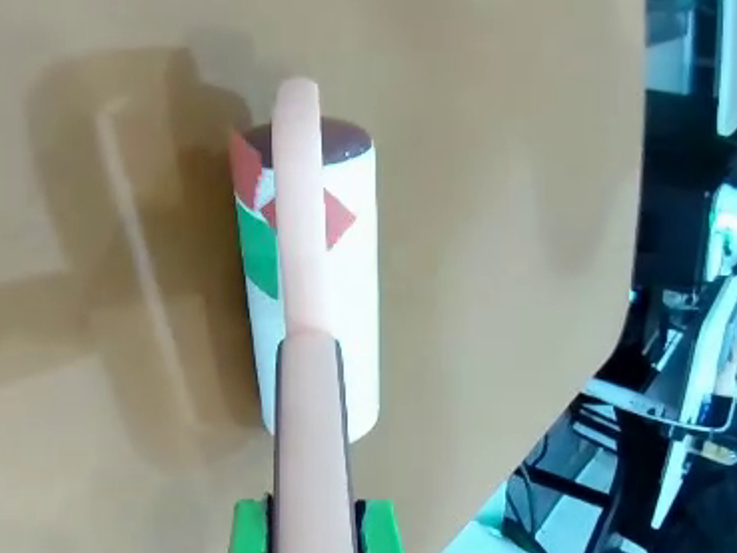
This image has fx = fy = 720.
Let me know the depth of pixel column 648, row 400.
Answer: 65.3 in
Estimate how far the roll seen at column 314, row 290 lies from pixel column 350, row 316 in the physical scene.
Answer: 1.5 in
